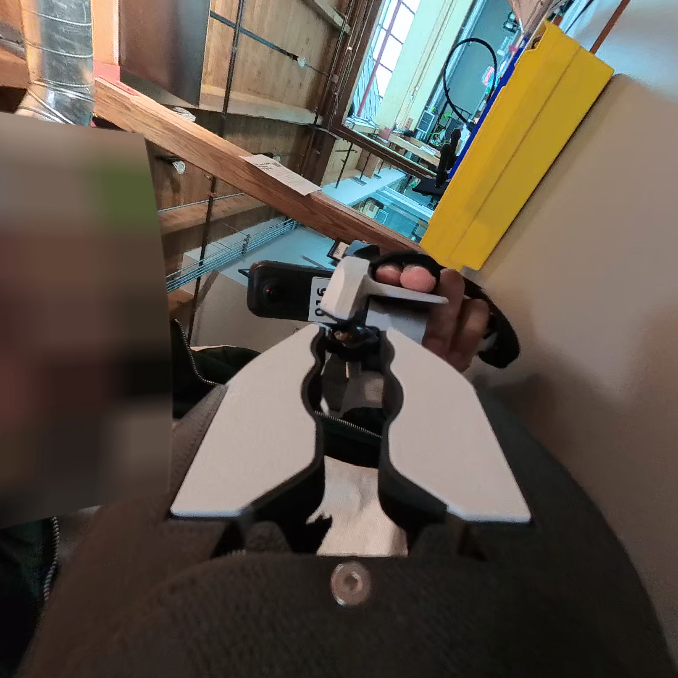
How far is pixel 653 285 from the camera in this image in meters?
0.16

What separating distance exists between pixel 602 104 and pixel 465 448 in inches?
19.46

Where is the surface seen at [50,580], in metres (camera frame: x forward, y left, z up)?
(0.234, 0.194, -0.165)

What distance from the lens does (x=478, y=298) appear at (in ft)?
0.72

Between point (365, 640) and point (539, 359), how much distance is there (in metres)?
0.23

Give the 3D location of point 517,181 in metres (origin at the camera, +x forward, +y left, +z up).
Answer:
(0.451, -0.243, 0.209)

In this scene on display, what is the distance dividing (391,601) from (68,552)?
303 mm

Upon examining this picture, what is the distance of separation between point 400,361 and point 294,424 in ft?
0.14

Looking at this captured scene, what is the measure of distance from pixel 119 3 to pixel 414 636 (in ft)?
9.86

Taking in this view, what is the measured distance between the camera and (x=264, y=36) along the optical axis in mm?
3939

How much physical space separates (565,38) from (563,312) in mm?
364

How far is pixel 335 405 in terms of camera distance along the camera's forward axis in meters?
0.17

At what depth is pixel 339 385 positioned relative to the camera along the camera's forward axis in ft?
0.58

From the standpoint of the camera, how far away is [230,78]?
329.4cm

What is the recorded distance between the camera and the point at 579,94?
397mm

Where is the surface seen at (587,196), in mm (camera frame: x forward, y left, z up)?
(288, -217, 122)

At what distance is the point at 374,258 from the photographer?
0.21 m

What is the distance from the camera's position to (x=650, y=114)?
0.26m
